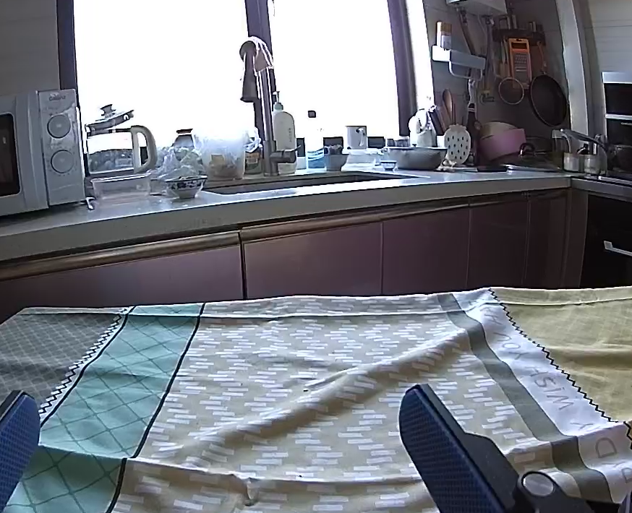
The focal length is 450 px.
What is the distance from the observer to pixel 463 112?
6.051 feet

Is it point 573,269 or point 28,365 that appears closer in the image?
point 28,365

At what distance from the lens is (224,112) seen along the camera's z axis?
1.438m

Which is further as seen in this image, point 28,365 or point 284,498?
point 28,365

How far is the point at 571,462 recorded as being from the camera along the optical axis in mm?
232

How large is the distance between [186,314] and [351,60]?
1.555m

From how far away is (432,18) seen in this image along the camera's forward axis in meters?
1.729

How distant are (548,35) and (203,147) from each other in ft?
6.127

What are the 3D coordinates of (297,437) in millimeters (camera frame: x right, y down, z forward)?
(-9, 120, 281)

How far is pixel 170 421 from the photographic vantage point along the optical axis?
11.36 inches

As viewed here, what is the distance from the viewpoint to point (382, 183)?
1.060 meters

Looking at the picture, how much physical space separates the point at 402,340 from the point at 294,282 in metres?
0.481

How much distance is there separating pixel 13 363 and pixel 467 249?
112.1 centimetres

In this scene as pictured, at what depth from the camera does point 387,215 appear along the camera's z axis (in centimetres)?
100.1

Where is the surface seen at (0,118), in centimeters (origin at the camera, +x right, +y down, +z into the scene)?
(-59.7, -28.2, 67.5)

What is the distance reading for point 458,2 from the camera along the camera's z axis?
1.728 m

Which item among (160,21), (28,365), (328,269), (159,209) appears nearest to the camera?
(28,365)

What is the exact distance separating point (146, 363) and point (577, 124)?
85.87 inches

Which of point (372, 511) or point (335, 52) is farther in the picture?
point (335, 52)

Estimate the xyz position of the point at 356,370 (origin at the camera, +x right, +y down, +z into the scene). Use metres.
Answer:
(0.034, 0.091, 0.352)

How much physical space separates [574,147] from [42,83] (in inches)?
84.00

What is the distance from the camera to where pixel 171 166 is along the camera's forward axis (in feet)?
4.002

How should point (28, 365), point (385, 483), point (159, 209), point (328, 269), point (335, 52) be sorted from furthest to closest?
point (335, 52)
point (328, 269)
point (159, 209)
point (28, 365)
point (385, 483)
